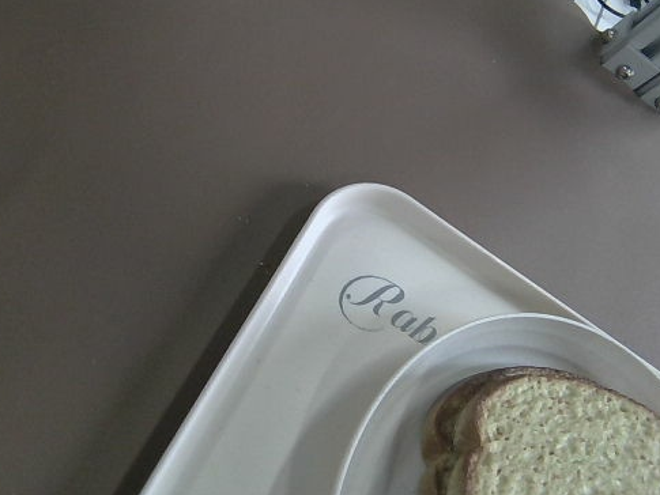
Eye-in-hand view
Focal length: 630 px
* **larger camera distance the spot at pixel (460, 246) or the spot at pixel (10, 415):** The spot at pixel (460, 246)
* **distance the spot at pixel (10, 415) to the spot at pixel (460, 246):** 19.3 centimetres
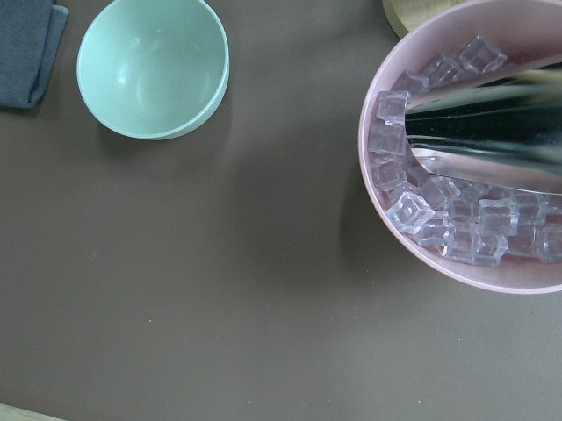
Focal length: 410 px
* **larger camera distance the spot at pixel (29, 288) or the spot at pixel (396, 166):** The spot at pixel (29, 288)
* **distance the spot at pixel (396, 166) to the spot at pixel (134, 345):** 28.2 centimetres
